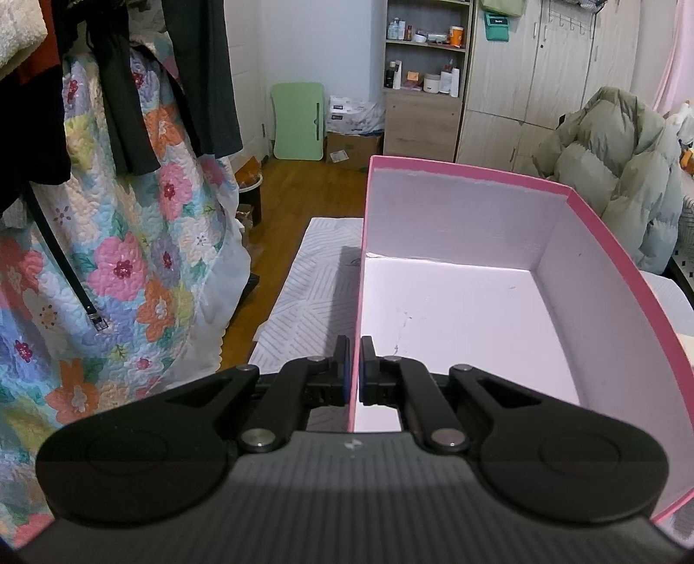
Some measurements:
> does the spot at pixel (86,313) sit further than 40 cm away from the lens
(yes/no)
Yes
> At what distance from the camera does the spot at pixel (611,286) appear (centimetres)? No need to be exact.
20
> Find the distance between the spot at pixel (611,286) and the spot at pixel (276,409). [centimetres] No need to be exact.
27
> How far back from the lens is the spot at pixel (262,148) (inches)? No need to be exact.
86
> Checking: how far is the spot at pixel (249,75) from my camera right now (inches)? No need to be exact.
68
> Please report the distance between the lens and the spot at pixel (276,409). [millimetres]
70
